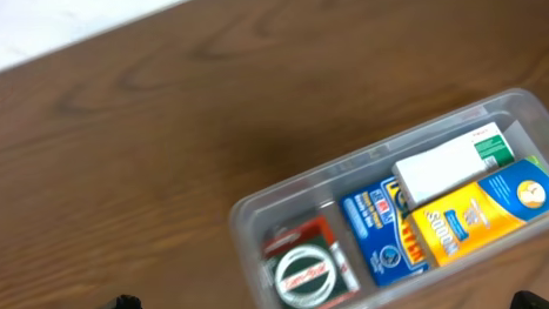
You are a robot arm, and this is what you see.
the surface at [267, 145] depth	0.485 m
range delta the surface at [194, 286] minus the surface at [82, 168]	-0.082 m
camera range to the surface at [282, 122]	0.495 m
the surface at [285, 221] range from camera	0.430 m
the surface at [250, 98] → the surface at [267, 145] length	0.073 m
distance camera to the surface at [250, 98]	0.517 m
